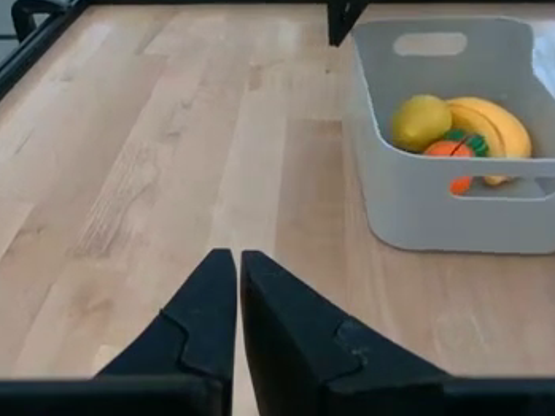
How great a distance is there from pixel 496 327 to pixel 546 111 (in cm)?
18.8

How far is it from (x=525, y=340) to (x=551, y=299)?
39mm

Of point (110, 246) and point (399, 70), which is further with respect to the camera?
point (399, 70)

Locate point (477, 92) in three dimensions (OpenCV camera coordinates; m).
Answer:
(0.168, -0.099, 0.467)

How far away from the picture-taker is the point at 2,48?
2738 mm

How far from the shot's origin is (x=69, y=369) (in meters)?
0.29

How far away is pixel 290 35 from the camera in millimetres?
619

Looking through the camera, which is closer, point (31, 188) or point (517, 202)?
point (517, 202)

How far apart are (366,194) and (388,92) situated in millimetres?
149

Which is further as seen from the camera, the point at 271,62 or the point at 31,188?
the point at 271,62

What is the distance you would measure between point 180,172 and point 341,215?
0.14m

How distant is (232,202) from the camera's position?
39.7 centimetres

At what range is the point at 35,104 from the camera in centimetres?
50.3

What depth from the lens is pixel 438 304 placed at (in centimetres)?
33.2

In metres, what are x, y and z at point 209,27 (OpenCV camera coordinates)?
(-0.087, -0.229, 0.639)

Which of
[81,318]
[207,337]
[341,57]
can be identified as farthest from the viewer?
[341,57]

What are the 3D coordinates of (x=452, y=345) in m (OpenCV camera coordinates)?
(0.096, 0.077, 0.312)

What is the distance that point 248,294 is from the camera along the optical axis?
0.308 feet

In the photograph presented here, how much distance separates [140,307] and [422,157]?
19.1 cm

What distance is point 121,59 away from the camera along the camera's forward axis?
22.72 inches

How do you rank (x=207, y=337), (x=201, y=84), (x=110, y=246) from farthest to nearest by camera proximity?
1. (x=201, y=84)
2. (x=110, y=246)
3. (x=207, y=337)

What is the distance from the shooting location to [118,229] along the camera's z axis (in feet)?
1.22

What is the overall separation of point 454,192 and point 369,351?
278 mm
